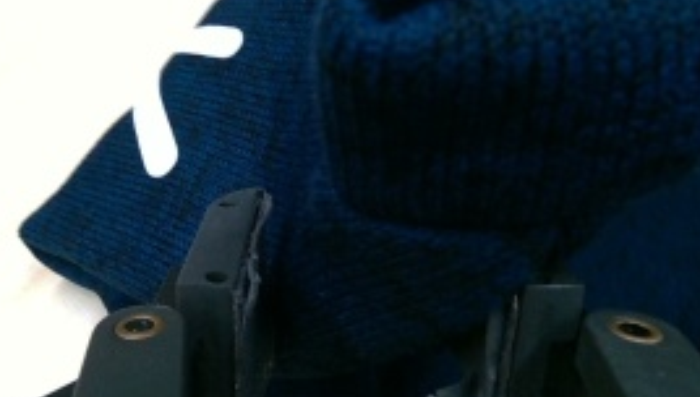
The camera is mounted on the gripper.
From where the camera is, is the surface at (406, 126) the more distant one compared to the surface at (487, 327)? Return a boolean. false
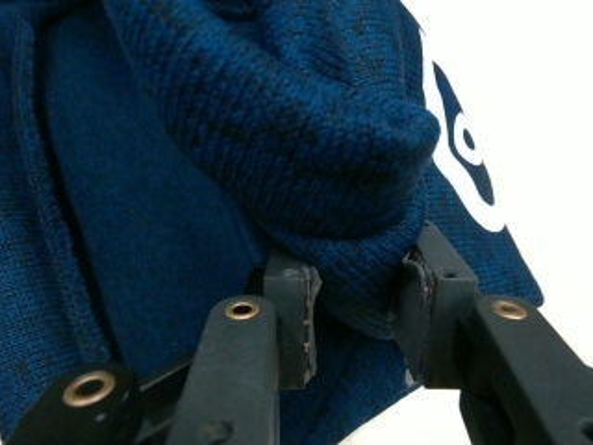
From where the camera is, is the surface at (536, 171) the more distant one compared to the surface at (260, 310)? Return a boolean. true
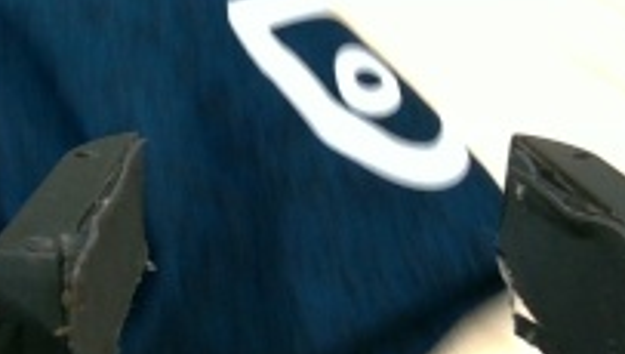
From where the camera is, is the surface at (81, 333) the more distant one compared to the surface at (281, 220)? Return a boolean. false
